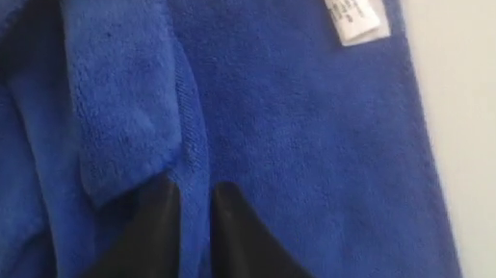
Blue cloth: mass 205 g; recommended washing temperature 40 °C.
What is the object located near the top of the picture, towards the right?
It is a white fabric label with dark printing.
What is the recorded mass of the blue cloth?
205 g
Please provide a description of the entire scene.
A soft blue cloth, which appears to be a towel, lies on a pale surface, with part of it folded or bunched up on the left. A white label with dark printing is attached near its upper edge. Two dark, blurred gripper fingers are visible at the bottom of the image.
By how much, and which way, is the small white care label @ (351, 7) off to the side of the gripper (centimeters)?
Right: 6.0 cm
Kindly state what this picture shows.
The picture shows a dark gripper positioned over a plush blue cloth that is partly folded on a light-coloured surface.
